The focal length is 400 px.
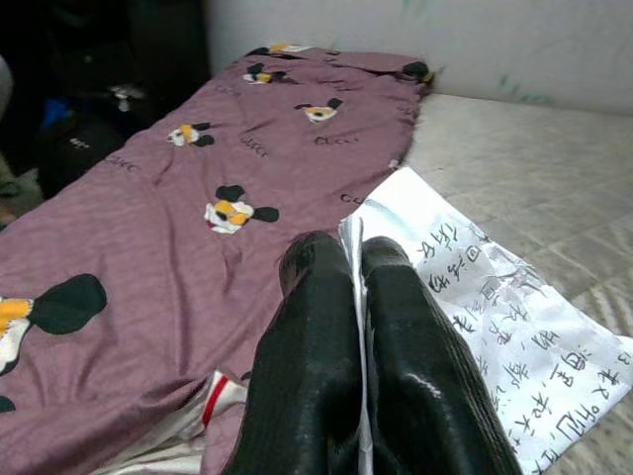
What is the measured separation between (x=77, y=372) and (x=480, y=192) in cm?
72.9

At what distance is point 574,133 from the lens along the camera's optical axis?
1040 mm

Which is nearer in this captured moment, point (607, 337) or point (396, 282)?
point (396, 282)

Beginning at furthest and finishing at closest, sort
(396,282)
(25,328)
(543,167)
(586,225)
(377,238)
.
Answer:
(543,167) → (586,225) → (25,328) → (377,238) → (396,282)

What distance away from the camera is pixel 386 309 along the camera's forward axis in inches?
2.62

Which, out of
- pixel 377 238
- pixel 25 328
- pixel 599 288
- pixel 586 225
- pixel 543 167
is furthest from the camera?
pixel 543 167

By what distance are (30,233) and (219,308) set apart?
361 mm

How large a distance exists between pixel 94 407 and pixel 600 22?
1.376 meters

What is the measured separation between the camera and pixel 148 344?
47.9 centimetres

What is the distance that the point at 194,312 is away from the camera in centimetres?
51.7

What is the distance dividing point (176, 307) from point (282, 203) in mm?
277

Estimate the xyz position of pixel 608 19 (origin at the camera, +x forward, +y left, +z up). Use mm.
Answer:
(1054, -765, 561)

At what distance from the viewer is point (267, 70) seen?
1.210 m

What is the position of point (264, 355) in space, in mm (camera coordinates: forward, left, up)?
(63, 8, -19)

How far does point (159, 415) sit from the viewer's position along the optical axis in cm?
34.0

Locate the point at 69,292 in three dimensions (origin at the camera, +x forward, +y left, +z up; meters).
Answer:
(0.541, 0.328, -0.077)

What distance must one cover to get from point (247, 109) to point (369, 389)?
3.407 feet

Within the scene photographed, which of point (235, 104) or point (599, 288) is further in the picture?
point (235, 104)

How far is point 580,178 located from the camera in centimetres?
85.7

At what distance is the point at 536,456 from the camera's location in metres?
0.099

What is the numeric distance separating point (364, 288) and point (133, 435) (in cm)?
34.3

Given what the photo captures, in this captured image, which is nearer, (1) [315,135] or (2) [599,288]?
(2) [599,288]

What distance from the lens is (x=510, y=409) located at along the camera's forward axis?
0.344ft
